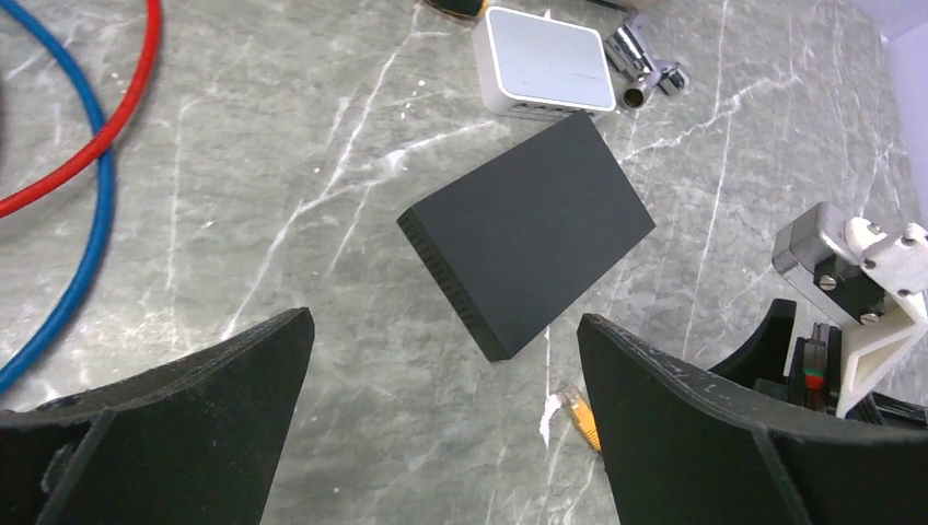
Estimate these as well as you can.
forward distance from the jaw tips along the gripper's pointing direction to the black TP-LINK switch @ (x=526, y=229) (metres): 0.115
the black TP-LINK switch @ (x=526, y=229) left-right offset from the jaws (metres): right: 0.043
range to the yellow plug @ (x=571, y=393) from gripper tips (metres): 0.180
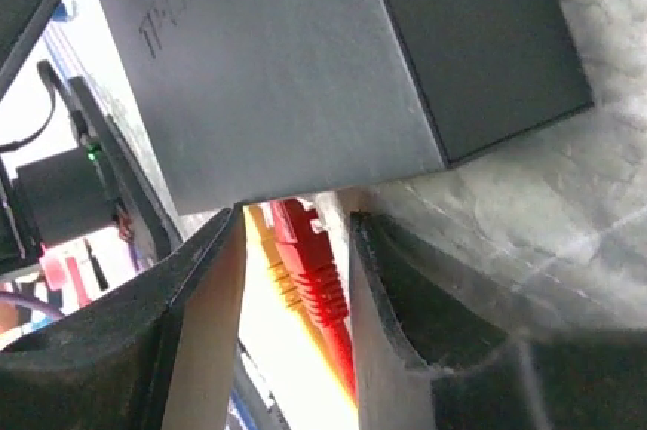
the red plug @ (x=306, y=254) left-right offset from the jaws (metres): right: 0.002
